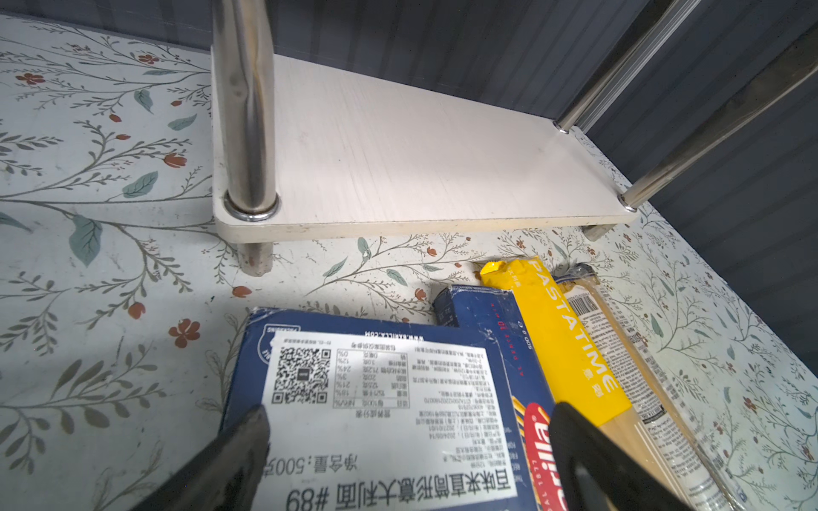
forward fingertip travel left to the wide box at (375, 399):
27 millimetres
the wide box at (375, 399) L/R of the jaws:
left
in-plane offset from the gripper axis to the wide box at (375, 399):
left by 14 millimetres / down by 24 millimetres
